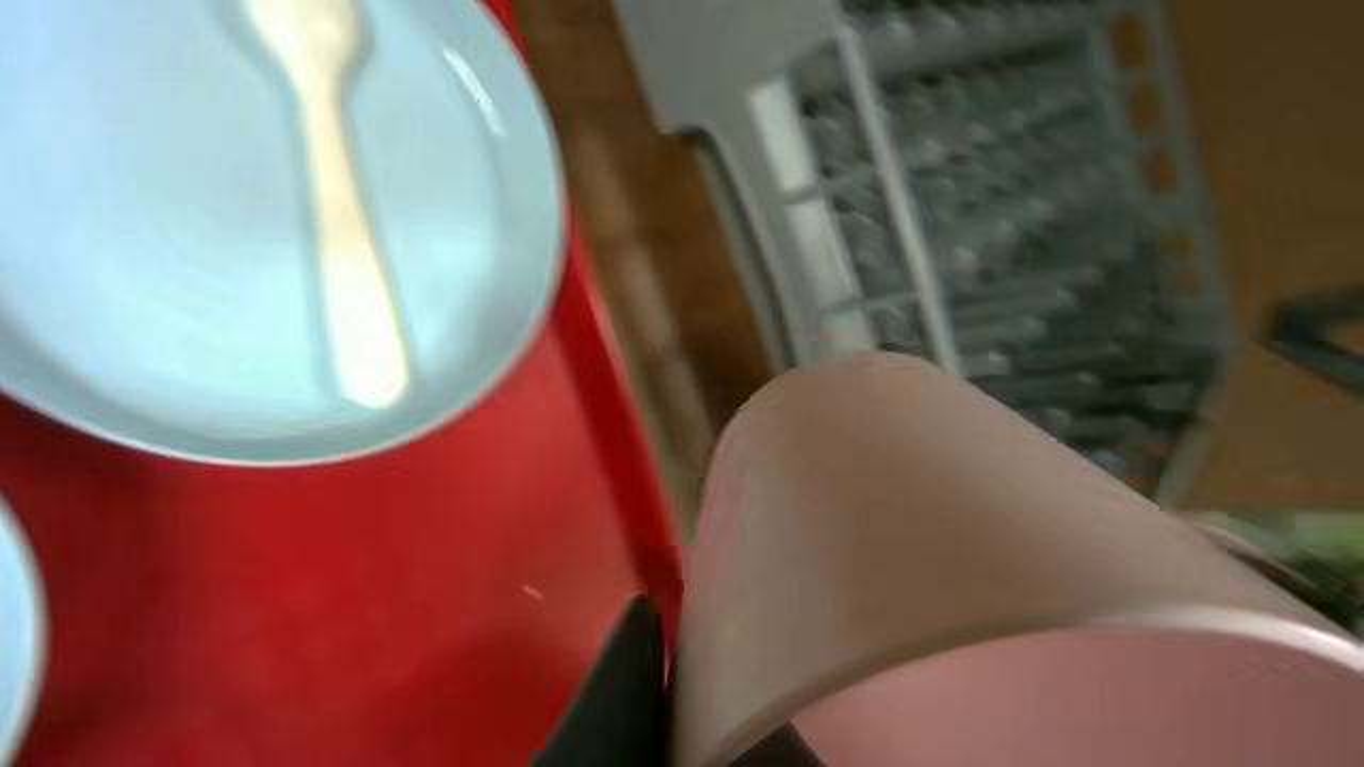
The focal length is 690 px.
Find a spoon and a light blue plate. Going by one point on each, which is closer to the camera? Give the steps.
Spoon: pixel (329, 45), depth ≈ 22.4 cm
Light blue plate: pixel (163, 333), depth ≈ 19.3 cm
Depths: 19.3 < 22.4
Closer to the camera: light blue plate
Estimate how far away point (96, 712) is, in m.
0.179
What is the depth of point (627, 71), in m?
0.320
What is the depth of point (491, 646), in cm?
24.9
